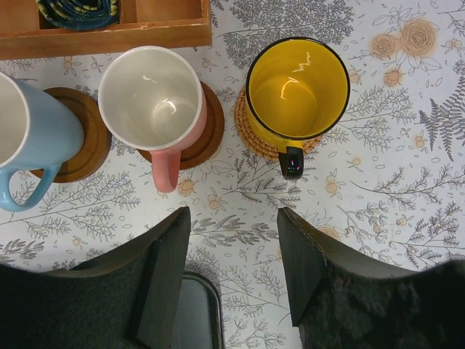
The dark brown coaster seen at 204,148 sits 18.5 centimeters from the gripper's fingertips.
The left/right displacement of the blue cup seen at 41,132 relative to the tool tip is 16.3 centimeters left.
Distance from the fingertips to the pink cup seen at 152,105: 21.1 centimeters.
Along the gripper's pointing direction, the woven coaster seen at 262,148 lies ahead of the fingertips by 15.4 centimeters.
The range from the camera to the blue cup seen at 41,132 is 23.7 centimeters.
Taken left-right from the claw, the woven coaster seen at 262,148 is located 3.2 centimeters right.
